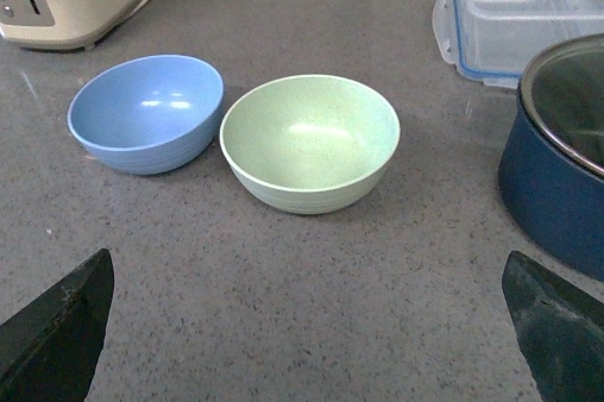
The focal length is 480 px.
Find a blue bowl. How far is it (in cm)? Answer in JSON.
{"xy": [145, 115], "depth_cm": 44.5}
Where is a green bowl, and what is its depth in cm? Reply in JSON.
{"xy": [309, 142], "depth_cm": 40.6}
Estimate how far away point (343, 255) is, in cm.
33.0
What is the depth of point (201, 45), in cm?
56.6
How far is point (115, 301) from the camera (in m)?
0.319
